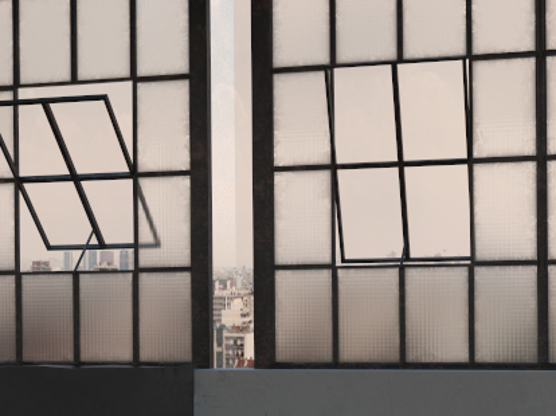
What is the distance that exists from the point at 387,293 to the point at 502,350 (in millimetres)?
569

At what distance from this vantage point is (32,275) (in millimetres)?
5779

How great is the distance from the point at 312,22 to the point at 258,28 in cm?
25

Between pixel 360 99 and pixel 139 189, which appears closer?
pixel 360 99

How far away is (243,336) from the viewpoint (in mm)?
33633

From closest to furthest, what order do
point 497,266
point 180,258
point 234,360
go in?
1. point 497,266
2. point 180,258
3. point 234,360

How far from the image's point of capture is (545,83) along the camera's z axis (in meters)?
5.18

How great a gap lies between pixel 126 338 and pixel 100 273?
0.34 m

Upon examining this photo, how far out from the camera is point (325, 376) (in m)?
5.20

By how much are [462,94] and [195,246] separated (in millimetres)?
1395

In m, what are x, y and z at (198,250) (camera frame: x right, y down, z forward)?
(-0.37, 0.20, 5.53)

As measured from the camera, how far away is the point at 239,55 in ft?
113

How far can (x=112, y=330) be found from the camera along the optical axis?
564cm

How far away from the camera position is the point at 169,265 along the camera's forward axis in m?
5.59

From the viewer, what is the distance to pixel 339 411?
17.0ft

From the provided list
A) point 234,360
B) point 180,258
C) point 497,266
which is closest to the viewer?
point 497,266

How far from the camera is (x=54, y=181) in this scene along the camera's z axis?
5782 millimetres

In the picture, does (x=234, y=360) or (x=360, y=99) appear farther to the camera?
(x=234, y=360)

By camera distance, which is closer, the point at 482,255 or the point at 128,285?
the point at 482,255

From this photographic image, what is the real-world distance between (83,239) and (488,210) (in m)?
2.07

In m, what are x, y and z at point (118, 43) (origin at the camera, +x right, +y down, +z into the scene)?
(-0.76, -0.78, 5.75)

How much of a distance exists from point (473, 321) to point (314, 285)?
0.73 metres

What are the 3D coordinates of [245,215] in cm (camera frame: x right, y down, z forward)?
(-93, 22, 3389)
